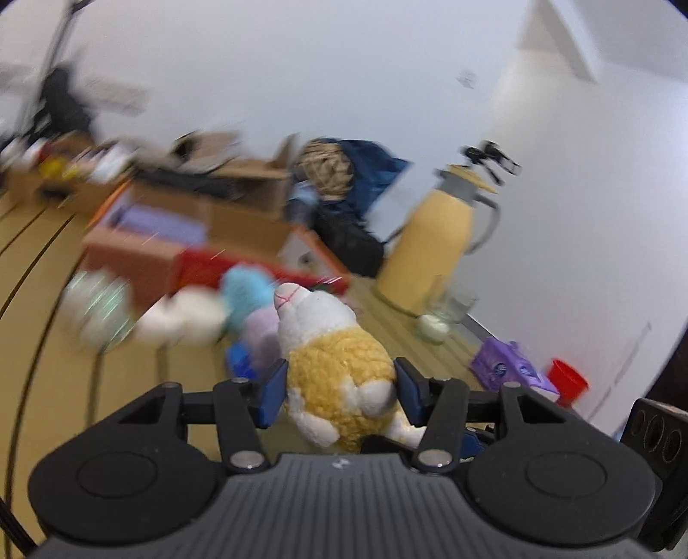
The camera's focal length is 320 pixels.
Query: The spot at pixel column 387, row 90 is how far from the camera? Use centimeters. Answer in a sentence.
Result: The spot at pixel column 387, row 90 lies at roughly 107.6cm from the camera.
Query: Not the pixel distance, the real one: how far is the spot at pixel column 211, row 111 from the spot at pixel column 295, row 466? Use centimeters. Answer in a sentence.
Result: The spot at pixel column 211, row 111 and the spot at pixel column 295, row 466 are 108.5cm apart.
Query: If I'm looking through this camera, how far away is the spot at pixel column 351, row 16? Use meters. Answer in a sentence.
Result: The distance from the camera to the spot at pixel column 351, row 16 is 0.858m.
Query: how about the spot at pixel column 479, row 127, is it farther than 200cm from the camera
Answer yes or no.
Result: No
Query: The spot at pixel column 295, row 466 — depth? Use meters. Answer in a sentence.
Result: From the lens, the spot at pixel column 295, row 466 is about 0.058m away.
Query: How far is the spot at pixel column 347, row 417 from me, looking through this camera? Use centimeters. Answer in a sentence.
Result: The z-distance from the camera to the spot at pixel column 347, row 417 is 13.5cm.
